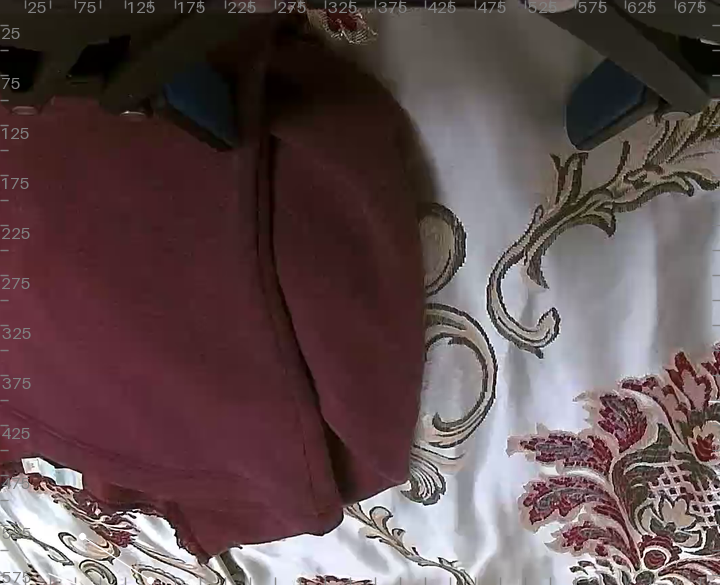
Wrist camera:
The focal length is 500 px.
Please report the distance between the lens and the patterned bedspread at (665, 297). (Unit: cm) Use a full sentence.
The depth of the patterned bedspread at (665, 297) is 16cm.
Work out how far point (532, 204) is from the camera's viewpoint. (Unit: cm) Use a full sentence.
The photo places point (532, 204) at a depth of 16cm.
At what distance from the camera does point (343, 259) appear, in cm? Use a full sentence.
From the viewpoint of this photo, point (343, 259) is 17cm away.
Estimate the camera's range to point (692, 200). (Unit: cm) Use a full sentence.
The photo places point (692, 200) at a depth of 14cm.
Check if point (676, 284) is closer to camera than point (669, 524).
yes
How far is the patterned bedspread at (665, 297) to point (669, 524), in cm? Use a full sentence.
The Euclidean distance from the patterned bedspread at (665, 297) to point (669, 524) measures 11cm.
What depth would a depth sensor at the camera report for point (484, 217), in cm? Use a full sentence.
Point (484, 217) appears at a camera distance of 17cm.
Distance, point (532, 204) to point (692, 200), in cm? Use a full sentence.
Point (532, 204) and point (692, 200) sit about 6cm from each other.
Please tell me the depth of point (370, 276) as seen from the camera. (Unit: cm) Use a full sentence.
The depth of point (370, 276) is 18cm.
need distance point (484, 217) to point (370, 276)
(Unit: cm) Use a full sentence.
Measured point to point, point (484, 217) and point (370, 276) are 4cm apart.
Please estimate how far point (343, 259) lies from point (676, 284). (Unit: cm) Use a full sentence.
From point (343, 259) to point (676, 284) it is 12cm.
